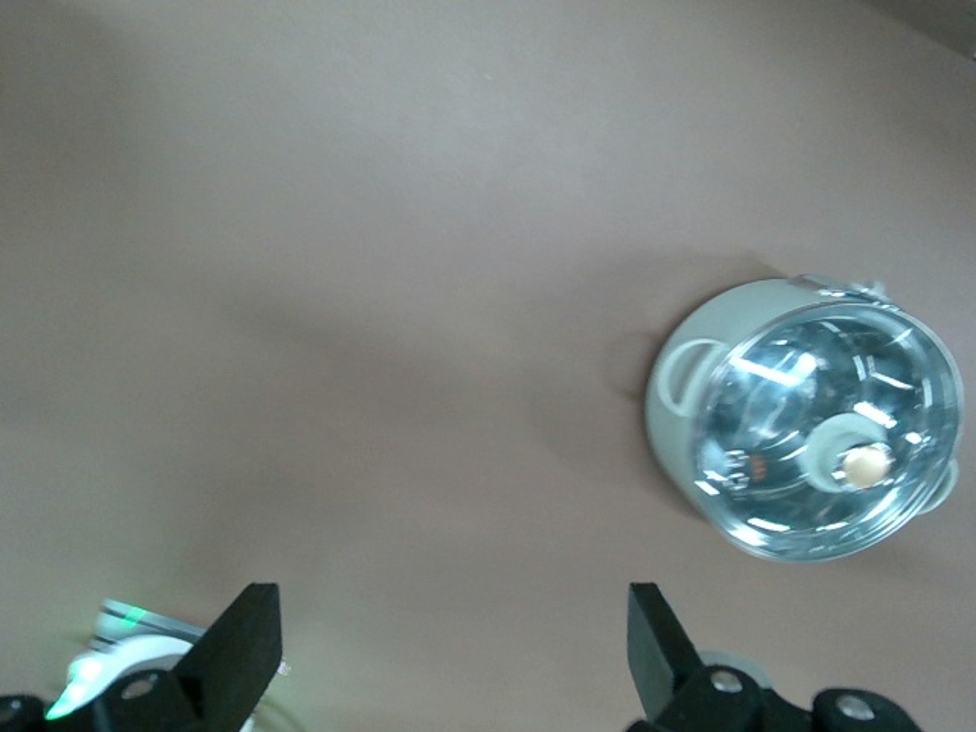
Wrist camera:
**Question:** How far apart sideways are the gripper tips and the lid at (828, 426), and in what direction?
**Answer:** Probably 278 millimetres right.

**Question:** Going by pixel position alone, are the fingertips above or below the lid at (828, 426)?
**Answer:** The fingertips appear below the lid at (828, 426) in the shot.

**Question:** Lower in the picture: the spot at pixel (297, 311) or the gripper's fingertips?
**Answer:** The gripper's fingertips are lower in the picture.

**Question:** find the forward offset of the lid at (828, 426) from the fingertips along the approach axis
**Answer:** The lid at (828, 426): 305 millimetres.

